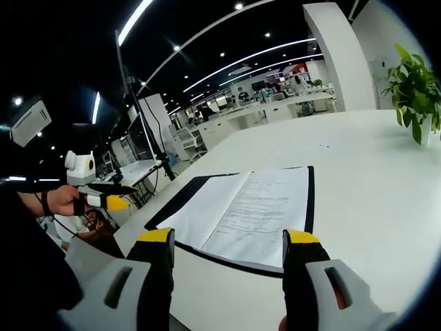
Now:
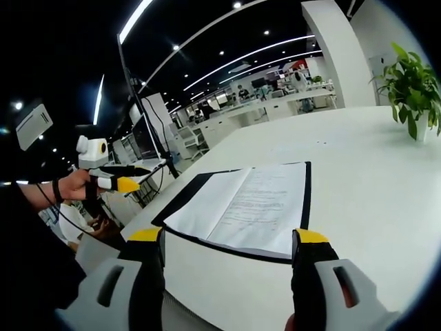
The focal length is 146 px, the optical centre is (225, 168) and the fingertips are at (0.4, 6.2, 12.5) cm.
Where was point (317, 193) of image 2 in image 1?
[320, 200]
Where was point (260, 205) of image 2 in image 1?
[260, 213]
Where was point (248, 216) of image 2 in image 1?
[246, 225]
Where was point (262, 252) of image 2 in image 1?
[261, 266]
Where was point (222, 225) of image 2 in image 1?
[218, 234]
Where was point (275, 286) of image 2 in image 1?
[272, 300]
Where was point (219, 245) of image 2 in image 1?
[214, 256]
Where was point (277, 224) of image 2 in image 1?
[278, 235]
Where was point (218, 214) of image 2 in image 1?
[214, 221]
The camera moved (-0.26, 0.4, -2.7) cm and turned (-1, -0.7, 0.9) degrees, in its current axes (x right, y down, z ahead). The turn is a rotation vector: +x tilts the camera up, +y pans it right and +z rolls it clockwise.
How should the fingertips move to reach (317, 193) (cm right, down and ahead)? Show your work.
Same point in image 1: (320, 200)
Lens distortion: too large to triangulate
Depth by eye ≈ 28.2 cm
Right of the camera ≈ 20.8 cm
Down from the camera ≈ 5.7 cm
From the fingertips = (right, down, depth) − fingertips = (20.8, 5.7, 28.2) − (0.4, 6.2, 12.5) = (20.4, -0.5, 15.7) cm
If I closed now, would that point be between the fingertips? no
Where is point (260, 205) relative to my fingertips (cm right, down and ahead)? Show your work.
Same point in image 1: (260, 213)
Lens distortion: small
With the camera's turn undone = (260, 213) rotated by (1, 0.7, -0.9) degrees = (262, 210)
Shift in y = 210 − 205 = 5 px, too small to triangulate
Depth by eye ≈ 32.6 cm
Right of the camera ≈ 8.1 cm
Down from the camera ≈ 8.5 cm
From the fingertips = (right, down, depth) − fingertips = (8.1, 8.5, 32.6) − (0.4, 6.2, 12.5) = (7.7, 2.3, 20.1) cm
If I closed now, would that point be between the fingertips? no
